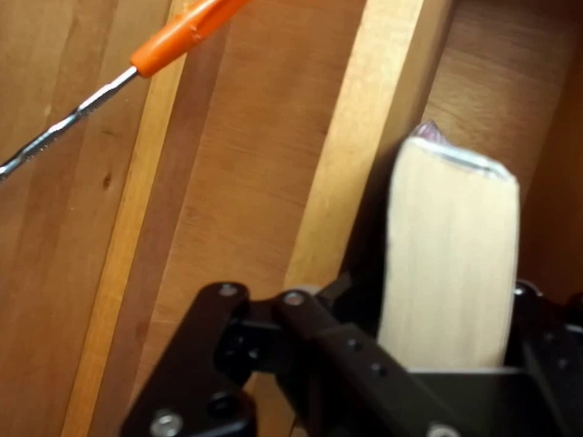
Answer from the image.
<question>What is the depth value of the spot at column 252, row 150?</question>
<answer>Looks like 30.0 centimetres.</answer>
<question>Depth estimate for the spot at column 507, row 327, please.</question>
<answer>It's roughly 10.6 centimetres from the lens.</answer>
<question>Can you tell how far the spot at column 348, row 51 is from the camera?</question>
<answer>28.4 centimetres.</answer>
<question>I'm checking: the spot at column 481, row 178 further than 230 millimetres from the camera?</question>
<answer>No</answer>
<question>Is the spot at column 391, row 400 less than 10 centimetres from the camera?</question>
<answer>Yes</answer>
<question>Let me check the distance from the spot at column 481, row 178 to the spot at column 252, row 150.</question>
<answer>The distance is about 19.8 centimetres.</answer>
